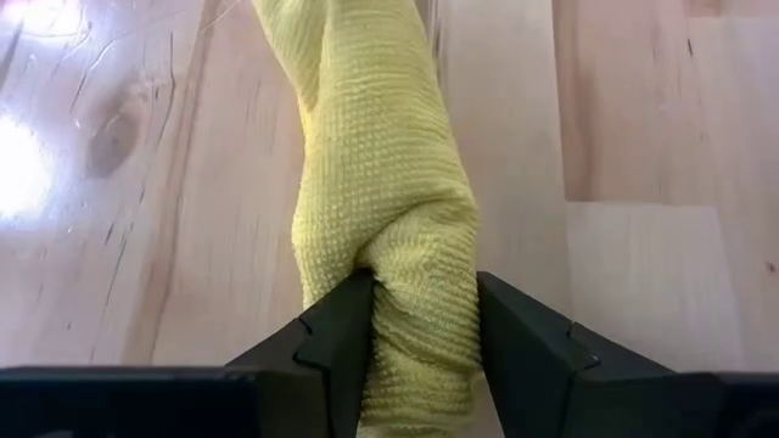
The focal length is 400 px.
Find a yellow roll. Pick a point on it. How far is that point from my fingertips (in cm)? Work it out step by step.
Where the fingertips would meet: at (429, 291), depth ≈ 11.0 cm
Yellow roll: at (420, 279), depth ≈ 9.3 cm
Forward = object depth − fingertip depth = 9.3 − 11.0 = -1.7 cm
Right of the fingertips ≈ -0.4 cm
Down from the fingertips ≈ -0.6 cm
Straight-line distance = √(forward² + right² + down²) = √((-1.7)² + (-0.4)² + (-0.6)²) = 1.8 cm
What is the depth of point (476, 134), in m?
0.12
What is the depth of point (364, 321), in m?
0.09
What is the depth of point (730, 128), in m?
0.12
